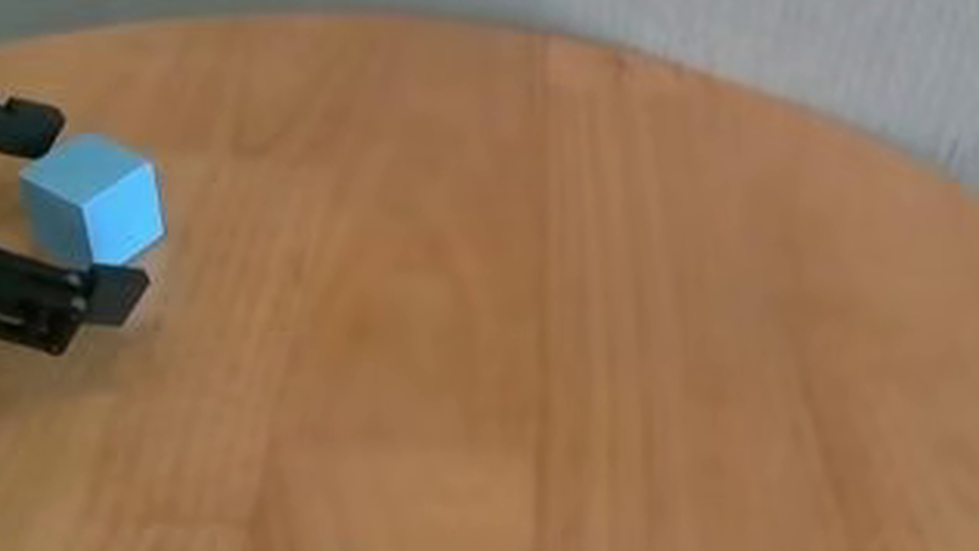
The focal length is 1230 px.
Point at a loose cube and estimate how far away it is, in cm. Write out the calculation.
Pixel: (91, 199)
Opposite edges: (27, 209), (159, 192)
Span in the image = sqrt((159 - 27)^2 + (209 - 192)^2) = 133 px
Real span: about 4.1 cm
Depth = focal length * real span / span in the image = 1230 * 4.1 / 133 = 37.9 cm
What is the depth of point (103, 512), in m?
0.32
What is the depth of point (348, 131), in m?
0.47
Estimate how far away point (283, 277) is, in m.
0.40
